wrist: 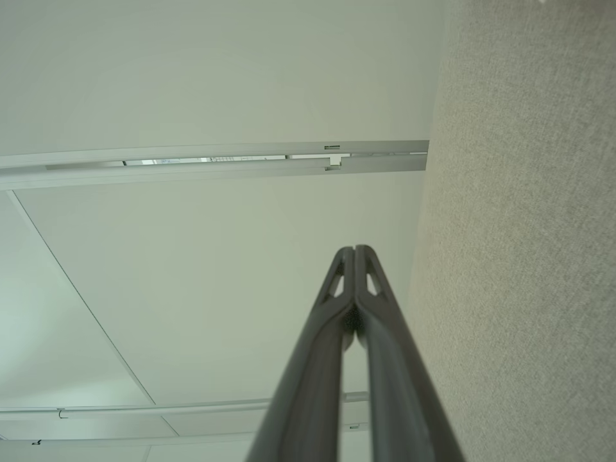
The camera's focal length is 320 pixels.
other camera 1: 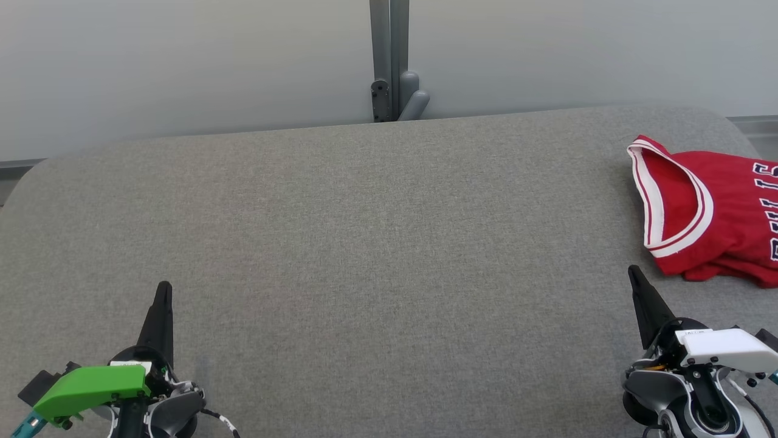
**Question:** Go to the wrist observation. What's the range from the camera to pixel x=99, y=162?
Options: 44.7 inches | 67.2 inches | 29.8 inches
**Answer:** 29.8 inches

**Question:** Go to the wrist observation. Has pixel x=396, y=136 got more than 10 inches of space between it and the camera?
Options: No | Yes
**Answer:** Yes

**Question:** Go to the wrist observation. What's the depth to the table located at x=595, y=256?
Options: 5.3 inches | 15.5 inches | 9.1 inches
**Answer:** 5.3 inches

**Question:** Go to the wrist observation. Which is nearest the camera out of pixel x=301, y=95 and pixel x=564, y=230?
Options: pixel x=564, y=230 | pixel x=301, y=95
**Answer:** pixel x=564, y=230

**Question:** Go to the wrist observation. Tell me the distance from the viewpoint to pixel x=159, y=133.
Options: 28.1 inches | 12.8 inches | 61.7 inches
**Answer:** 28.1 inches

